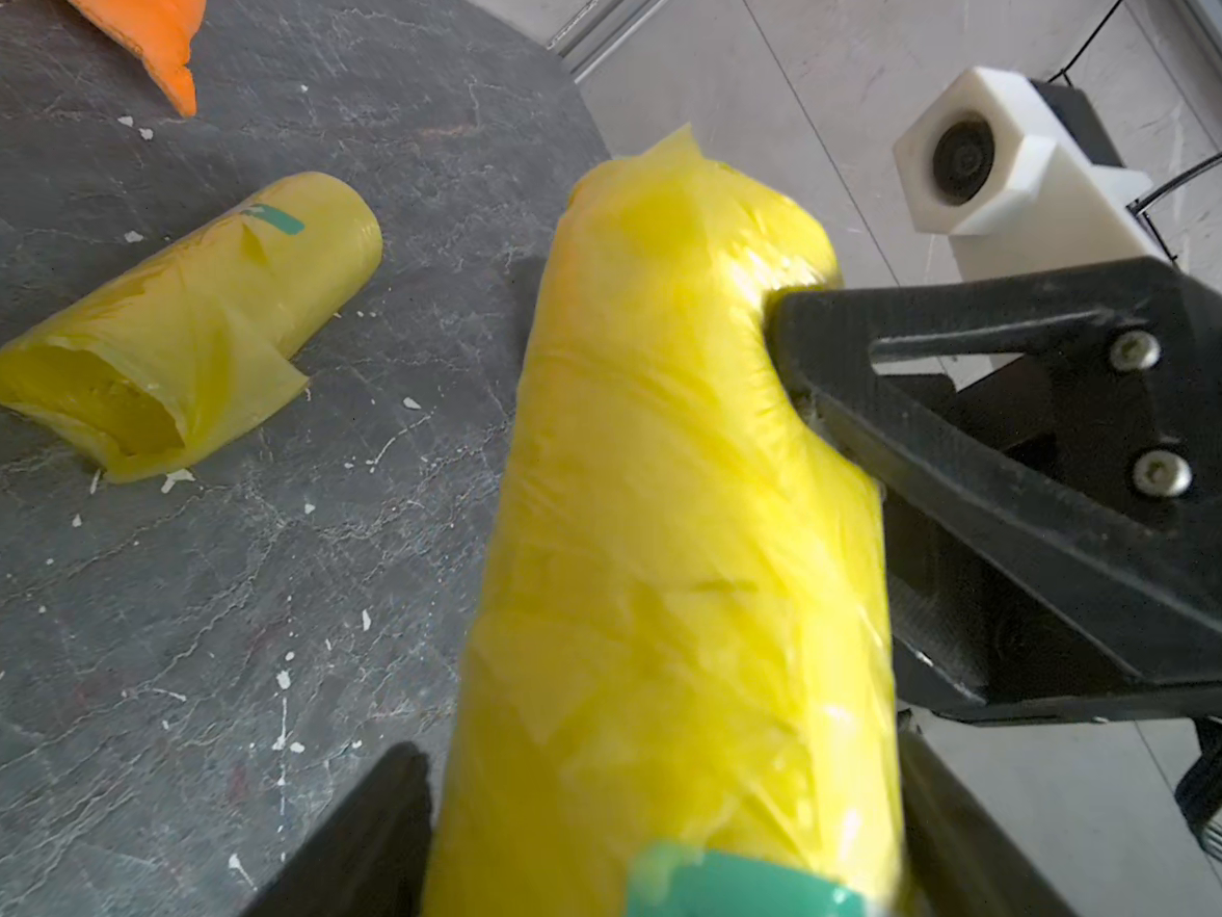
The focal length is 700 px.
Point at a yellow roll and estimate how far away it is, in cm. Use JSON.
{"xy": [154, 372], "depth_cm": 19.2}
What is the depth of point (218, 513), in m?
0.24
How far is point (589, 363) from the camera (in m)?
0.09
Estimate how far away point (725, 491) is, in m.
0.08
